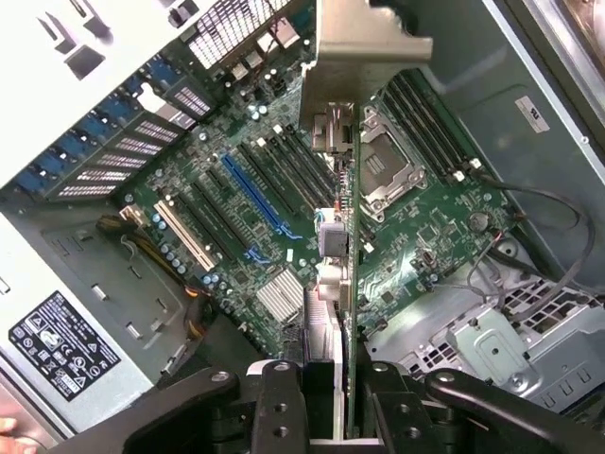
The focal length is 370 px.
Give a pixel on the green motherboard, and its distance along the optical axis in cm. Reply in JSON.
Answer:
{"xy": [426, 227], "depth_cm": 39.3}

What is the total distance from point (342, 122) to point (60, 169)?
9.58 inches

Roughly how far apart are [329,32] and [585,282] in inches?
16.36

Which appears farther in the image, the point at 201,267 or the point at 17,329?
the point at 201,267

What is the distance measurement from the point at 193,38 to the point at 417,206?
0.262m

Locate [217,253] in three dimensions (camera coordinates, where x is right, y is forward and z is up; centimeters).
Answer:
(-8.8, 39.3, -2.3)

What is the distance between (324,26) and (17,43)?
0.455 m

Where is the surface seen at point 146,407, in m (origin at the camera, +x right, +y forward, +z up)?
(-0.037, 0.088, -0.042)

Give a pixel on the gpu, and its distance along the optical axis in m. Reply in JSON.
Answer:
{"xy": [341, 236], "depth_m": 0.134}

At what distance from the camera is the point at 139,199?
0.387 m

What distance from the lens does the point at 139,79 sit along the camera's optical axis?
0.850 ft

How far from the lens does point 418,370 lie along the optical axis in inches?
15.90

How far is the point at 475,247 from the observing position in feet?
1.301

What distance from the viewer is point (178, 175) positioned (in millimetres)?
384

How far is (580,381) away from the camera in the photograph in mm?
331

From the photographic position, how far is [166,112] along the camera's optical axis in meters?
0.303

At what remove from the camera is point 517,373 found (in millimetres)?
330

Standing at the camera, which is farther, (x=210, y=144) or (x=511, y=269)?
(x=511, y=269)

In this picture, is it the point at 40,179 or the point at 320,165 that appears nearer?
the point at 40,179
